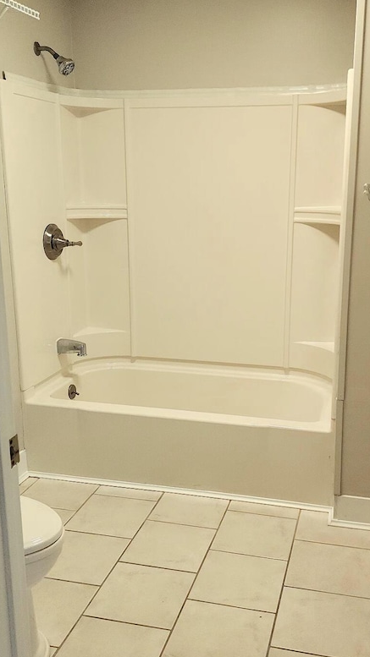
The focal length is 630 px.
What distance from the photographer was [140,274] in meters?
3.59

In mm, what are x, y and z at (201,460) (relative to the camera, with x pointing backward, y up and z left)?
(-2862, -598, -74)

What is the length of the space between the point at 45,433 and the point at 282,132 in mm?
1912

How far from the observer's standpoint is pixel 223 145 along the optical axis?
131 inches

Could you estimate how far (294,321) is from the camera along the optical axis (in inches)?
133

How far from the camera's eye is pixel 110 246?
360 cm

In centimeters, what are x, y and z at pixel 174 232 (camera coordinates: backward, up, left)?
(-350, 53, 5)

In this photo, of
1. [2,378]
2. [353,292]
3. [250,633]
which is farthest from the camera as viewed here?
[353,292]

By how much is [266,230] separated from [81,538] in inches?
70.1

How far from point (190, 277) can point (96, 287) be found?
1.86ft

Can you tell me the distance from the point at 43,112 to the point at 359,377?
197cm

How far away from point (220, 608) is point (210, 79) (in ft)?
8.26

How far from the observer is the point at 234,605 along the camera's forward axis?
2154 millimetres

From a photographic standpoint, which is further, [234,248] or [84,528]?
[234,248]

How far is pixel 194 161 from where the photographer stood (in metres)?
3.39

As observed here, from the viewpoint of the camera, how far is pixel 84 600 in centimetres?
221

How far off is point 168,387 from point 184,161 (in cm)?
127

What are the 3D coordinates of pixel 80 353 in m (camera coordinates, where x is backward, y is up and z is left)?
(-3.31, -0.13, 0.54)

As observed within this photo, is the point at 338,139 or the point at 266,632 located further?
the point at 338,139

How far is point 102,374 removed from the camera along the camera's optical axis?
362 centimetres

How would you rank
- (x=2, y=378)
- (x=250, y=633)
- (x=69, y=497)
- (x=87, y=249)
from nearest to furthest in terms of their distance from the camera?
(x=2, y=378) → (x=250, y=633) → (x=69, y=497) → (x=87, y=249)

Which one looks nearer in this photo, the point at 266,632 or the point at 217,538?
the point at 266,632

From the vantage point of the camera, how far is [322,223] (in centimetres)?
321
